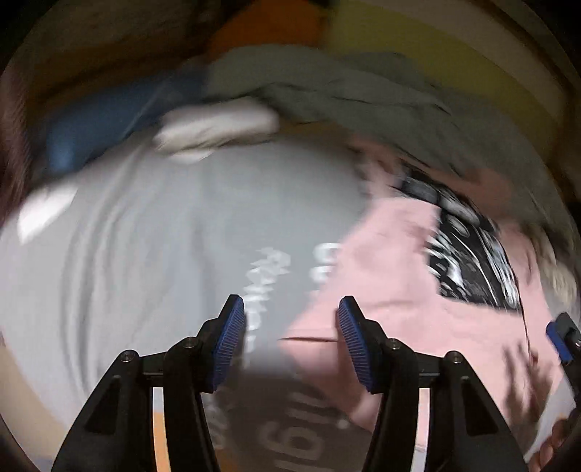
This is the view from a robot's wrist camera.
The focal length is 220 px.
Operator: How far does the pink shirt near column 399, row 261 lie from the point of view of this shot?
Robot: 7.3 inches
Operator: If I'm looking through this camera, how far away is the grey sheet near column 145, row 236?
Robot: 6.7 inches
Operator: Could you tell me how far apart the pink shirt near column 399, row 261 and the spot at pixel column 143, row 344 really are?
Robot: 8.4 inches
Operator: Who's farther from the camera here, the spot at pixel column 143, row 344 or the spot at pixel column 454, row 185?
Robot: the spot at pixel column 454, row 185
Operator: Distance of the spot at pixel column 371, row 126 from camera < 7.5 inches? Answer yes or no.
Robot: no
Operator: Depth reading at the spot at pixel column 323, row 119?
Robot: 19.4 inches
